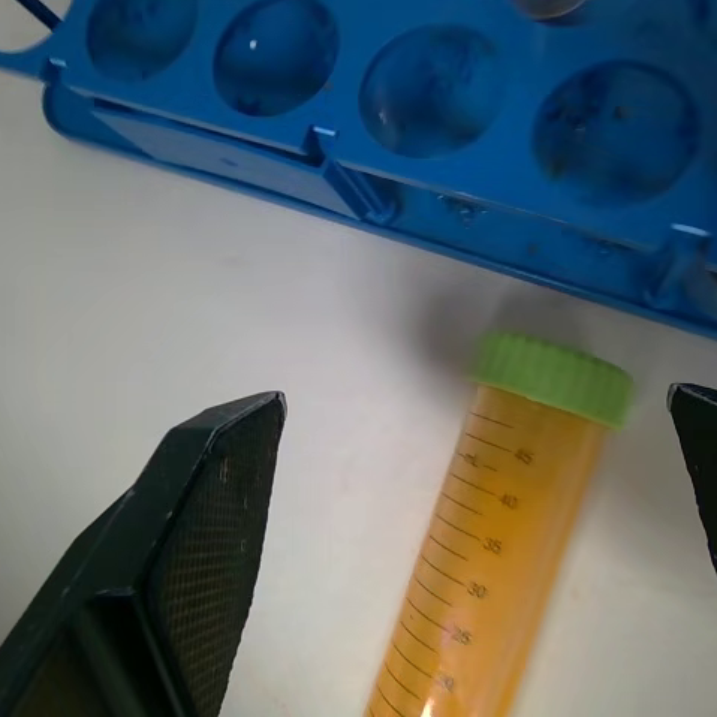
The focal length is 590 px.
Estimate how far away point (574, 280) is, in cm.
15.0
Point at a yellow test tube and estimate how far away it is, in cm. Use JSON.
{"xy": [547, 403], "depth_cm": 12.8}
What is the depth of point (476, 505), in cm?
13.6
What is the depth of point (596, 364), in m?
0.129
